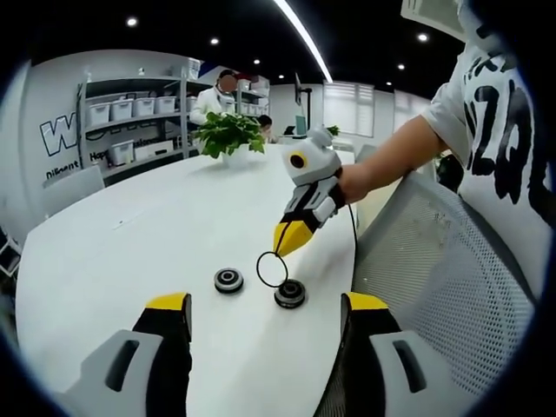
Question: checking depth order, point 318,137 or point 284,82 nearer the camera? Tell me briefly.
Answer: Of point 318,137 and point 284,82, the lower depth value goes to point 318,137.

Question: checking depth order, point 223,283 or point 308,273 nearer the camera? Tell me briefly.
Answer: Of point 223,283 and point 308,273, the lower depth value goes to point 223,283.

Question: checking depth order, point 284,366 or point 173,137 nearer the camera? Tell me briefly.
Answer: Of point 284,366 and point 173,137, the lower depth value goes to point 284,366.

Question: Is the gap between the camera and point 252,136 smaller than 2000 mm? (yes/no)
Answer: yes

